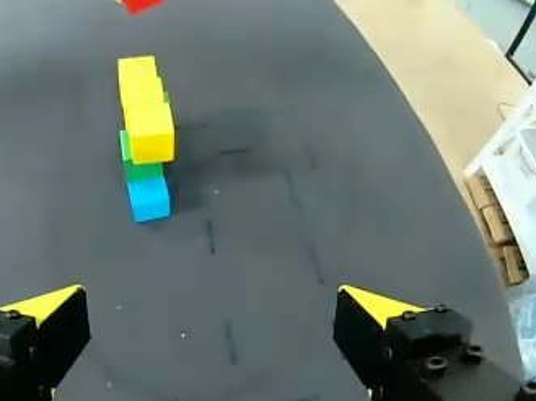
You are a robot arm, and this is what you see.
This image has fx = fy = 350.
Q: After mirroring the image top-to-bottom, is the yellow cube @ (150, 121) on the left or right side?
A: left
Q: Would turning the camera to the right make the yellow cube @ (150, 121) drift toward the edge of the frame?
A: yes
